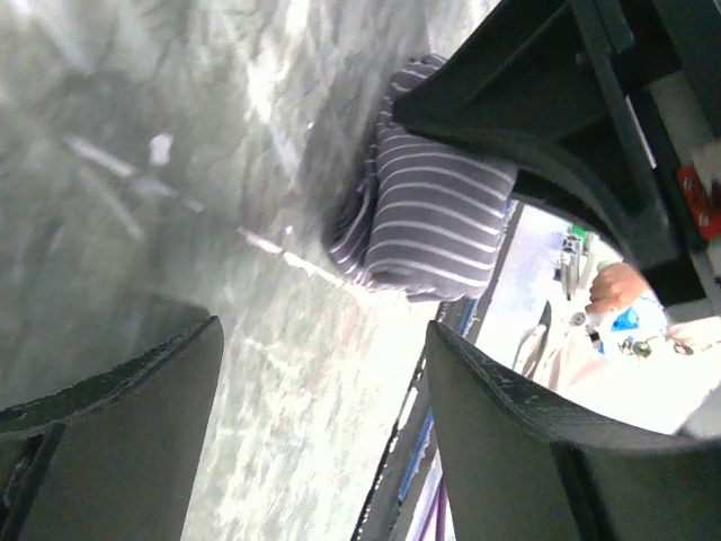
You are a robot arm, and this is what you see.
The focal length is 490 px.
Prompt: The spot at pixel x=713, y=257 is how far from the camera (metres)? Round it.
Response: 0.11 metres

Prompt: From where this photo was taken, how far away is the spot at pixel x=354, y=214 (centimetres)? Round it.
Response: 20 centimetres

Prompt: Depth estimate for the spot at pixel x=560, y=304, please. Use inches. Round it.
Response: 47 inches

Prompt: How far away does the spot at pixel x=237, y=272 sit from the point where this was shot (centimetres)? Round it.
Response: 15 centimetres

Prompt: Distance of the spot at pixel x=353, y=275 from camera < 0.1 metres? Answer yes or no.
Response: No

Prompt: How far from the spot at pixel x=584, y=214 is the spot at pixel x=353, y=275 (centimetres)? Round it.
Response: 10 centimetres

